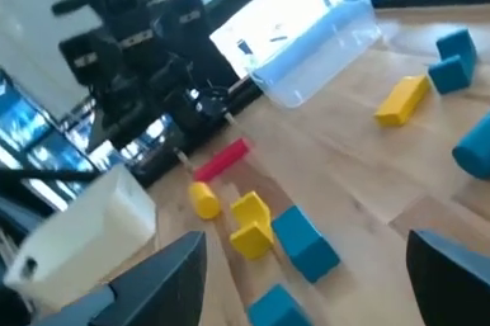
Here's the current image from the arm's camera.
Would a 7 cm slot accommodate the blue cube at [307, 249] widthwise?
Yes.
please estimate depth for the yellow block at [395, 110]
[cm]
40.1 cm.
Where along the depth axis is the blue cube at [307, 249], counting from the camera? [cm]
30.8 cm.
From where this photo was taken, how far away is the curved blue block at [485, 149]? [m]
0.277 m.
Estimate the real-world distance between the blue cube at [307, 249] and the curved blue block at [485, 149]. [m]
0.142 m.
